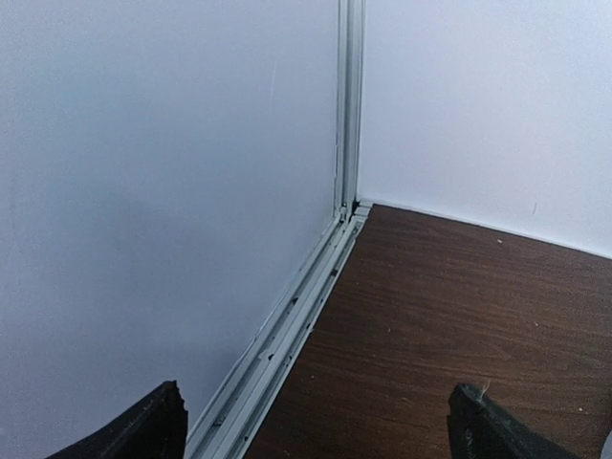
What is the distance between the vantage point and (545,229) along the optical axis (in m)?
0.428

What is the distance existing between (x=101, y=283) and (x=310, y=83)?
0.990ft

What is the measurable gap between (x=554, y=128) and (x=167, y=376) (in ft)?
1.763

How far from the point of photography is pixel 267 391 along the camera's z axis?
0.801 ft

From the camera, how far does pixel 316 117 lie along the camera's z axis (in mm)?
375

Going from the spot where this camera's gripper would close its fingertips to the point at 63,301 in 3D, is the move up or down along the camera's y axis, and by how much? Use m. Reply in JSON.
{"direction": "up", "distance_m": 0.024}

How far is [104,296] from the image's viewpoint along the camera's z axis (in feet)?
0.463

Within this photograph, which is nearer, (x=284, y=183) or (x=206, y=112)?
(x=206, y=112)

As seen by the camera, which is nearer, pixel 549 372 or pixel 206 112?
pixel 206 112

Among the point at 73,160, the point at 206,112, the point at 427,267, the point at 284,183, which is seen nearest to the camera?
the point at 73,160

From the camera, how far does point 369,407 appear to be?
0.229 m

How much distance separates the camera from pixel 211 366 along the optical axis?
0.243 meters

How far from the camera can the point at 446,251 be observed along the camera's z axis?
39.7cm

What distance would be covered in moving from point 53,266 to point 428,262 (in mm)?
371

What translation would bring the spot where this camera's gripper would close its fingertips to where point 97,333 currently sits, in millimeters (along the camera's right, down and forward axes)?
(-114, -4, 44)

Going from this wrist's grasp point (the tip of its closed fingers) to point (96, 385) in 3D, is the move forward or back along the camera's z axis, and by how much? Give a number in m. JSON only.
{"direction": "forward", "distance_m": 0.042}

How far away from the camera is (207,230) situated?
0.220 meters

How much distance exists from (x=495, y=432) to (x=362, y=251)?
0.334 metres

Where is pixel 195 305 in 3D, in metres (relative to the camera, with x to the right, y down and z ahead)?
(-0.085, 0.047, 0.217)

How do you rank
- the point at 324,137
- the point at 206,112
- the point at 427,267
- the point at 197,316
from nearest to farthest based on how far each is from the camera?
1. the point at 206,112
2. the point at 197,316
3. the point at 427,267
4. the point at 324,137

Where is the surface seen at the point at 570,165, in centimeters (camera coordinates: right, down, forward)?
(38.3, -11.0, 36.8)

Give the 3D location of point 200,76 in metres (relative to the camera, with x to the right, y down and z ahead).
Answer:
(-0.071, -0.103, 0.176)

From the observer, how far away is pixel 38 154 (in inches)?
3.71

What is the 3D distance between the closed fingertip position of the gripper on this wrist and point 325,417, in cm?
15.5

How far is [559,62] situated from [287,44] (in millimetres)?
369

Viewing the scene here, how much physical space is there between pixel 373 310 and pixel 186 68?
10.52 inches
